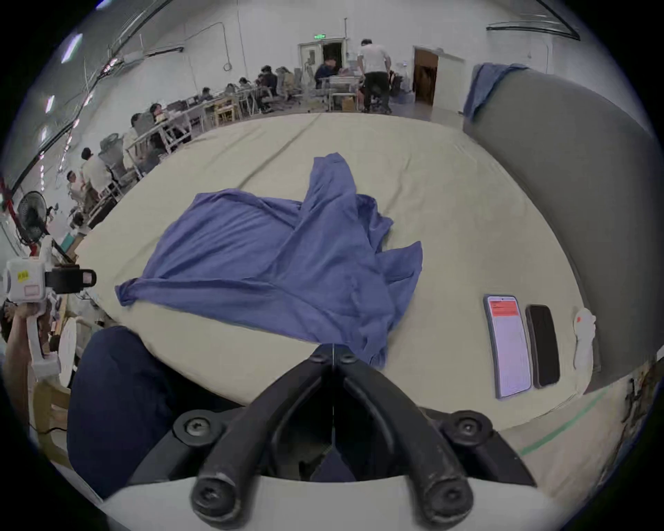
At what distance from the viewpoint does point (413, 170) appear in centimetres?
49.5

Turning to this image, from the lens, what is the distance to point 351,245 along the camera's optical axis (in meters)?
0.308

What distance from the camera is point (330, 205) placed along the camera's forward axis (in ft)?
1.186

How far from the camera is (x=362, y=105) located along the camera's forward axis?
2999 mm

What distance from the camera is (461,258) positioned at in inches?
12.19

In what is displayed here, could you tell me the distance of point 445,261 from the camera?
1.008 ft

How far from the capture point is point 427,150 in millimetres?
606

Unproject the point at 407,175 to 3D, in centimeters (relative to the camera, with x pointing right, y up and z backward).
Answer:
(20.7, 24.7, -47.9)

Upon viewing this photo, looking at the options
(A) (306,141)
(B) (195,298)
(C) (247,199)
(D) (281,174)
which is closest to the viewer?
(B) (195,298)

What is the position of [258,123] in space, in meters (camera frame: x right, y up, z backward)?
(-0.480, 0.927, -1.003)

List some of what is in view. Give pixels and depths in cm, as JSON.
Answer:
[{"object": "blue long-sleeved shirt", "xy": [269, 259], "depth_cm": 32.0}]

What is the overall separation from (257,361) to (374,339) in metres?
0.153

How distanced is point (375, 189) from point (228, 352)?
0.441 m

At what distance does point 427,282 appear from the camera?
28.6cm

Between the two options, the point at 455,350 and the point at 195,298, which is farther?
the point at 195,298

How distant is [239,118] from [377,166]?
218.97 inches

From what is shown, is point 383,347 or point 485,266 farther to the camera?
point 485,266

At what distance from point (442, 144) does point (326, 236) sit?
0.766 metres
